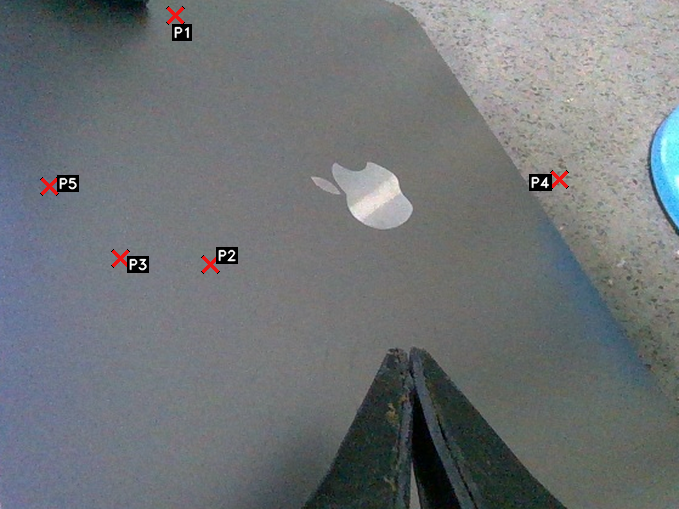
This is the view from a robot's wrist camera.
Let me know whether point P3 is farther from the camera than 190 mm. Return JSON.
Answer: {"answer": false}
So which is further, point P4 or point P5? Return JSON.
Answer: {"answer": "point P4"}
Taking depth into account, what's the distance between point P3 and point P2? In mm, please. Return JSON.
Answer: {"answer_mm": 23}
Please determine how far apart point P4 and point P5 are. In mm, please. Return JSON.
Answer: {"answer_mm": 229}
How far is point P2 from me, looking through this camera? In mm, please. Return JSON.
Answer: {"answer_mm": 139}
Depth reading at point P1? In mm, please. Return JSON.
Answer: {"answer_mm": 200}
